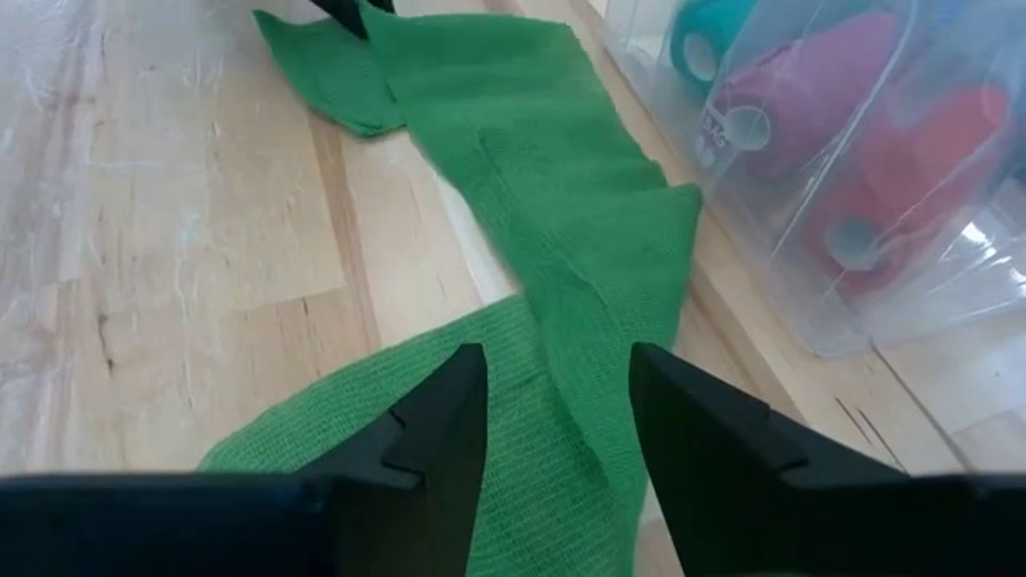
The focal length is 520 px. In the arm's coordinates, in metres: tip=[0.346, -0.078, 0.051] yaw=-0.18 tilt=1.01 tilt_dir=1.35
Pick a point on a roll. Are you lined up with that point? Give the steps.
Roll: pixel (914, 178)
Where the gripper would land if lowered vertically: (533, 466)
Gap right in the image ≈ 0.096 m
Gap up in the image ≈ 0.054 m
Image right, in the arm's axes = (cos(yaw), sin(yaw)) = (cos(-0.18), sin(-0.18)) = (0.984, -0.179)
Image up, in the arm's axes = (-sin(yaw), cos(yaw)) = (0.179, 0.984)
Move = gap right · image right + gap up · image up = 0.096 · (0.984, -0.179) + 0.054 · (0.179, 0.984) = (0.104, 0.036) m
Target = tip + move = (0.346, -0.078) + (0.104, 0.036) = (0.450, -0.042) m
Length of the move = √(0.104² + 0.036²) = 0.110 m
Lined up (within 0.02 m)? 0.110 ≥ 0.02, so no
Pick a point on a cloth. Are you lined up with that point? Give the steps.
Cloth: pixel (504, 106)
Where the gripper would land if lowered vertically: (533, 466)
Gap right in the image ≈ -0.011 m
Gap up in the image ≈ 0.168 m
Image right, in the arm's axes = (cos(yaw), sin(yaw)) = (cos(-0.18), sin(-0.18)) = (0.984, -0.179)
Image up, in the arm's axes = (-sin(yaw), cos(yaw)) = (0.179, 0.984)
Move = gap right · image right + gap up · image up = -0.011 · (0.984, -0.179) + 0.168 · (0.179, 0.984) = (0.019, 0.167) m
Target = tip + move = (0.346, -0.078) + (0.019, 0.167) = (0.365, 0.089) m
Length of the move = √(0.019² + 0.167²) = 0.168 m
Lined up (within 0.02 m)? 0.168 ≥ 0.02, so no
